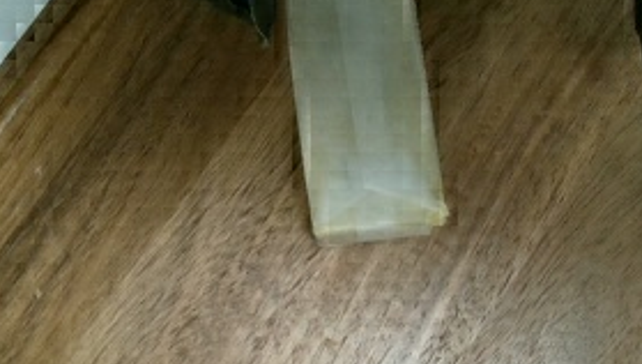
The range from the camera to the dark-brown board at (x=159, y=316) is 0.195 metres.
The range from the camera to the spot at pixel (x=284, y=247) is 0.197 metres.
The actual distance between the butter at (x=367, y=86) and the dark-brown board at (x=159, y=316) is close to 0.084 metres.
The distance from the camera to the butter at (x=367, y=86) is 0.183 metres.
Looking through the camera, the spot at pixel (x=189, y=289) is about 0.195 metres away.
Straight-line distance, the spot at pixel (x=284, y=247) to the spot at pixel (x=199, y=17): 0.072 metres.
The spot at pixel (x=120, y=28) and the spot at pixel (x=564, y=298) are 0.146 metres apart.
